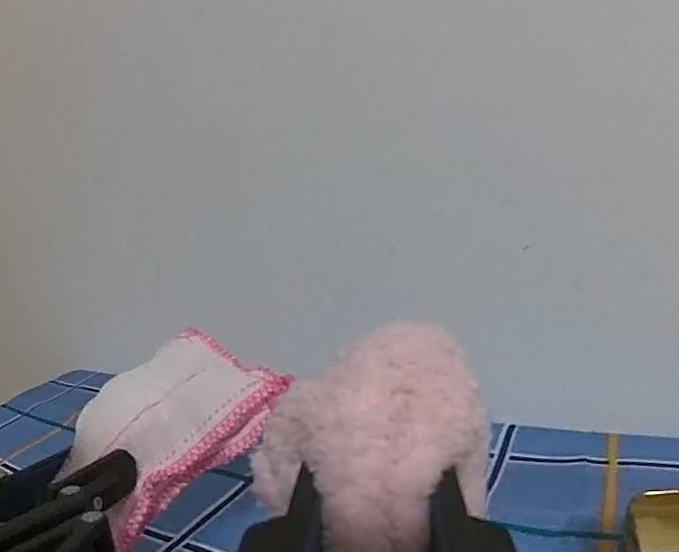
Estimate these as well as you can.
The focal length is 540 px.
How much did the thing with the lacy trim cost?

Can't tell from the photo.

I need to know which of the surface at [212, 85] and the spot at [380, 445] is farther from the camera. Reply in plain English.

The surface at [212, 85] is farther.

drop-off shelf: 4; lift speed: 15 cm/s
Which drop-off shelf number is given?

The drop-off shelf is number 4.

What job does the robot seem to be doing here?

It seems to be picking up or moving soft items over a checked cloth.

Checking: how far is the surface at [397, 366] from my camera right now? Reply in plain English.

Somewhere near 0.118m.

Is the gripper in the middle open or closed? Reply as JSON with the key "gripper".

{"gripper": "closed"}

